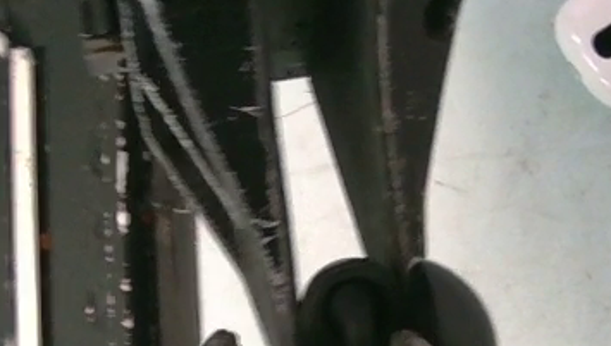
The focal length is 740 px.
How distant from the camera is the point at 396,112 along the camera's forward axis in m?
0.149

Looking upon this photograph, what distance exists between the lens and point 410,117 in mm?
151

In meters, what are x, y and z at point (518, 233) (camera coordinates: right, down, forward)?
(0.090, 0.026, 0.311)

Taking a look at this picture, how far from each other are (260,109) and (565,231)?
206 millimetres

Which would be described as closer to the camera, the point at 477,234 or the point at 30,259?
the point at 477,234

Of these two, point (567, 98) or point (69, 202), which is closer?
point (567, 98)

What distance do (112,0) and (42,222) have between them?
21.1 cm

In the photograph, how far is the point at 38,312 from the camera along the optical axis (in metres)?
0.352

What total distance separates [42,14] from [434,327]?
0.303 metres

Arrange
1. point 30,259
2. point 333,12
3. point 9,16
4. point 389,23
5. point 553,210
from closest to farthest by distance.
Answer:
point 389,23 < point 333,12 < point 553,210 < point 30,259 < point 9,16

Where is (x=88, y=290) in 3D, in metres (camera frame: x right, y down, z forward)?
(-0.103, 0.056, 0.349)

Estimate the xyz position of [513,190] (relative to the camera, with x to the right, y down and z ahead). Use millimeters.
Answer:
(88, 8, 315)

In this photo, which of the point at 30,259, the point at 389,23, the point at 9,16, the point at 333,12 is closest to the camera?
the point at 389,23

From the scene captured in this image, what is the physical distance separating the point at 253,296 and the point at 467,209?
172 millimetres

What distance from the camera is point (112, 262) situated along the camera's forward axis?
34.9 centimetres

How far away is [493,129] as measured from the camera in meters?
0.322

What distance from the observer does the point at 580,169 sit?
311 millimetres

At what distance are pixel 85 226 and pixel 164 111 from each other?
0.199 metres

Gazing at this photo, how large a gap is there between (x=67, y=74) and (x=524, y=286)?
23.7 centimetres

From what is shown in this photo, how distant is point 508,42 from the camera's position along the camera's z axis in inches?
12.86

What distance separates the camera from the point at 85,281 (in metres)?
0.350

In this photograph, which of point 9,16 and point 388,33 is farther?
point 9,16

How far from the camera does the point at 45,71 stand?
1.224 feet
